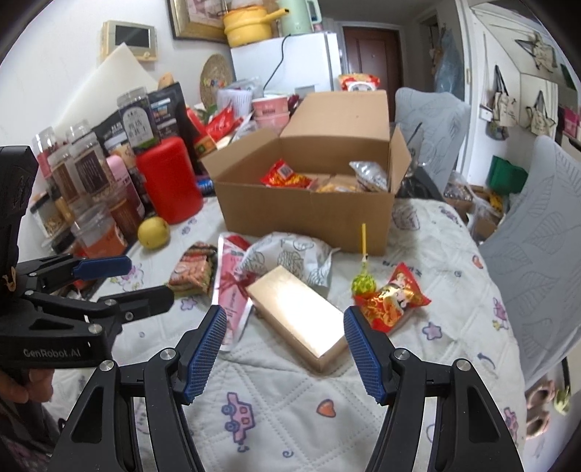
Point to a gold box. column 301, row 313
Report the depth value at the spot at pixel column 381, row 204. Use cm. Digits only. 22.1
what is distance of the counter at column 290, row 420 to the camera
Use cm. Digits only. 13.5
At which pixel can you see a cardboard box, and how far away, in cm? column 308, row 214, 26.0 centimeters
